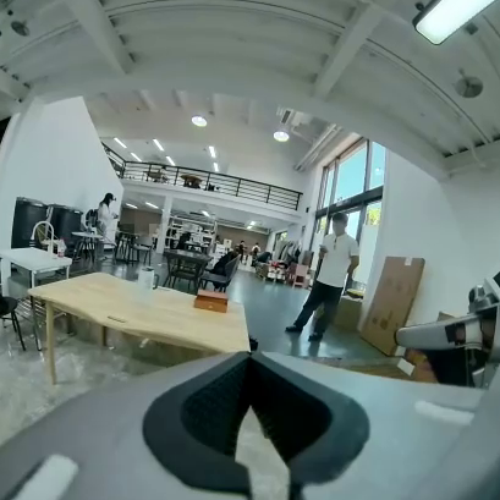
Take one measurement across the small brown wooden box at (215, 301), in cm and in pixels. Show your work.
Actual span ~ 23.6 cm
Edges: (196, 298), (227, 303)
Span in the image = sqrt((227 - 196)**2 + (303 - 298)**2) = 31 px
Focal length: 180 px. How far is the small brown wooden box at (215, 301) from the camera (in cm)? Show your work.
Depth = focal length * actual span / span in the image = 180 * 23.6 / 31 = 137.0 cm
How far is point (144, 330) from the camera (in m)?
0.799
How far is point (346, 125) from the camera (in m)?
1.449
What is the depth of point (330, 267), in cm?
203.0
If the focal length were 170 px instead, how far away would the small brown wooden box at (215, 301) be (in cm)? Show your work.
Depth = focal length * actual span / span in the image = 170 * 23.6 / 31 = 129.4 cm
